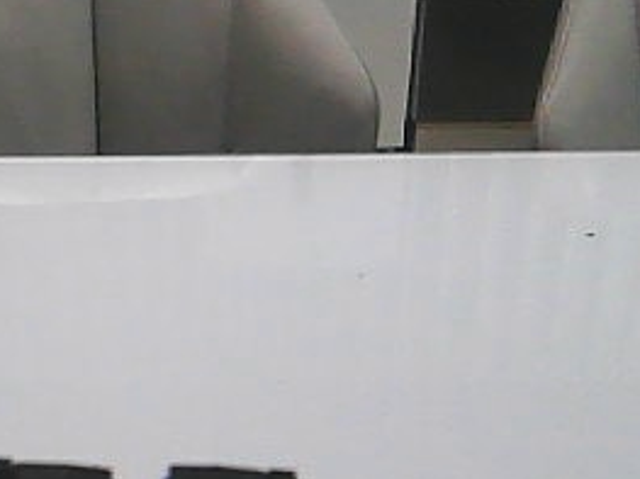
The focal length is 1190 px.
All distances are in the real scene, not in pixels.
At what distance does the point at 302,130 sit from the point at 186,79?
13.3cm

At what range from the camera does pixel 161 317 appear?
0.64m

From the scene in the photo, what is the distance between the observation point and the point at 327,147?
112.0 cm

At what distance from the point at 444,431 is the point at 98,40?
753mm

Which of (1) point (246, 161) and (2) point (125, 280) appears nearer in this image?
(2) point (125, 280)

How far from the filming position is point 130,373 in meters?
0.57

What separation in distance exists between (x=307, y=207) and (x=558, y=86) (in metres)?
0.33

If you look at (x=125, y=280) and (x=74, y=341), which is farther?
(x=125, y=280)

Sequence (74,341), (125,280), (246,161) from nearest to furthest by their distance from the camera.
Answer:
(74,341)
(125,280)
(246,161)

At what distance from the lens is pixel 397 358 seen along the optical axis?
60.2cm

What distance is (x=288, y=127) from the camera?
1.14m

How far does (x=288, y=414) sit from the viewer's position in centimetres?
54.2

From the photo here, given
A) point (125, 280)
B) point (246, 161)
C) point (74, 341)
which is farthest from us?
point (246, 161)

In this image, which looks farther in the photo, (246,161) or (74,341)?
(246,161)

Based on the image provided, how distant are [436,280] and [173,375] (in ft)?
0.64

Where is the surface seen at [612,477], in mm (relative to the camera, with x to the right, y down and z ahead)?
(117, 97, 506)

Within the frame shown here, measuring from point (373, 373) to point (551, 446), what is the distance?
0.312 feet

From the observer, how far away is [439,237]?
0.77 m

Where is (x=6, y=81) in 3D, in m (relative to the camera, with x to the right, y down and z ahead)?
(-0.302, -0.154, 1.133)

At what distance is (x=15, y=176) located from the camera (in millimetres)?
874

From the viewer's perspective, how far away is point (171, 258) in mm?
724

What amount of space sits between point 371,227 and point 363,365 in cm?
20.7

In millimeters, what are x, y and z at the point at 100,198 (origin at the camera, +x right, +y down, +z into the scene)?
(-154, -30, 831)
